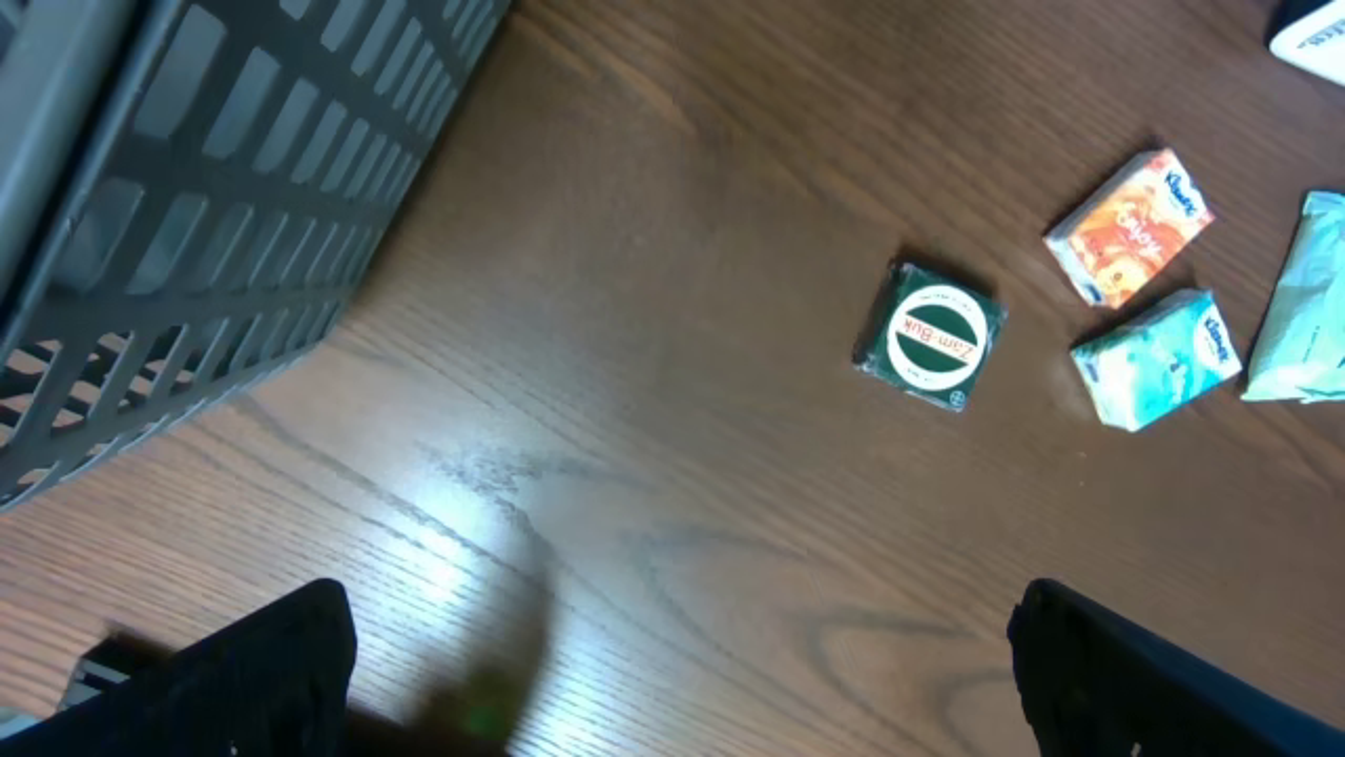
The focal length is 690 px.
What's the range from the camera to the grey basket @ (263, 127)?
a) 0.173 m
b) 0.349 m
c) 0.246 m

a

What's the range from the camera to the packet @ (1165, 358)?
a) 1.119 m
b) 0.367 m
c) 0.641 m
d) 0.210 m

b

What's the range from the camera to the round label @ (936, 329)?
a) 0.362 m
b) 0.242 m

a

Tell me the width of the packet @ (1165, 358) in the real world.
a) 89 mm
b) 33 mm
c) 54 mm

c

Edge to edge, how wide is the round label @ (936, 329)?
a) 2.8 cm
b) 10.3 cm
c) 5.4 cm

c

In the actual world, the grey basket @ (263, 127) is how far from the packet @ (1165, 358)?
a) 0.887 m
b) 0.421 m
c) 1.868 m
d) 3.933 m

b

